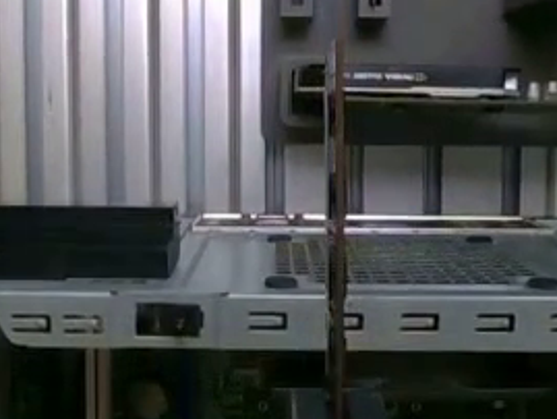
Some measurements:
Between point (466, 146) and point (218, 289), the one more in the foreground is point (218, 289).
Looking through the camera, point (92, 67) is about 394 millimetres away.
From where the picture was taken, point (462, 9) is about 389 millimetres away.
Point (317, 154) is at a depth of 401 millimetres.
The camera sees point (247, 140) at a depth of 399 millimetres.
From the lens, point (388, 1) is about 371 millimetres away.
